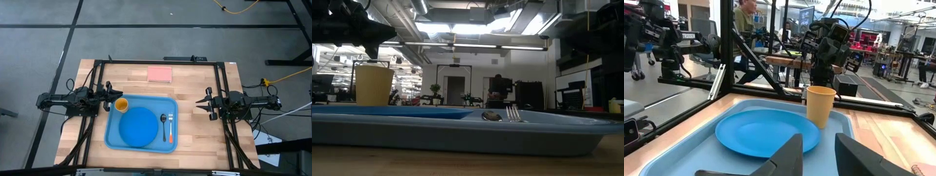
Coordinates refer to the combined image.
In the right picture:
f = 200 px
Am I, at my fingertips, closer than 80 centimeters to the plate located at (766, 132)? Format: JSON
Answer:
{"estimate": true}
